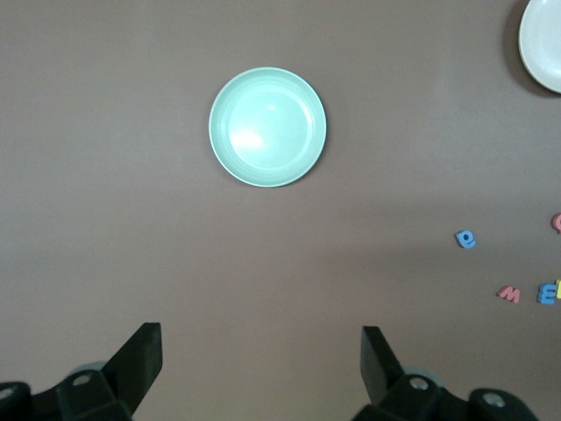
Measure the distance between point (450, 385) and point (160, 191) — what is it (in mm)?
663

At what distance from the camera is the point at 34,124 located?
0.61m

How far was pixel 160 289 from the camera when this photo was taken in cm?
64.3

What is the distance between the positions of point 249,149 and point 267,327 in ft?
1.10

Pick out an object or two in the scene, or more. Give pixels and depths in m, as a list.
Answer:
- green plate (267, 127): 0.595 m

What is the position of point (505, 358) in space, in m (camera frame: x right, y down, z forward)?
(0.425, 0.275, 0.644)

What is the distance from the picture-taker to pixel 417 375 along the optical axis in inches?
4.30

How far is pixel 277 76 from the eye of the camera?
0.57 metres

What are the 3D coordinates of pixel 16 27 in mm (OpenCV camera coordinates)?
(-464, -325, 589)

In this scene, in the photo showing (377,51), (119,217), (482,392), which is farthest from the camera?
(119,217)

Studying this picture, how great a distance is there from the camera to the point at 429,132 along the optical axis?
0.59 metres

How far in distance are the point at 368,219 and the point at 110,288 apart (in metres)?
0.50

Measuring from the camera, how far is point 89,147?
612 mm

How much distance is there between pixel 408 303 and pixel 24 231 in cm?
73.3

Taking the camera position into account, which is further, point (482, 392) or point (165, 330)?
point (165, 330)

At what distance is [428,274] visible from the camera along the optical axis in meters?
0.63

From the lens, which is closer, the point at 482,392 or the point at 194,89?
the point at 482,392

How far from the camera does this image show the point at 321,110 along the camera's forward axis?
0.57 meters
